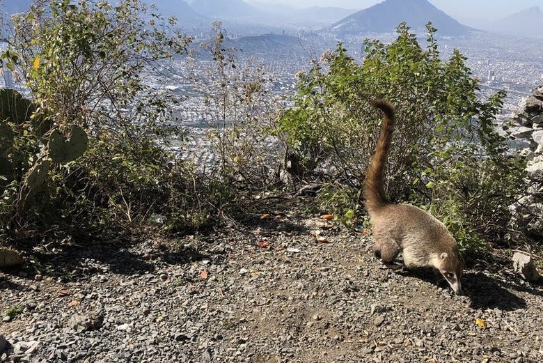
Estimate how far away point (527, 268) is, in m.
4.336
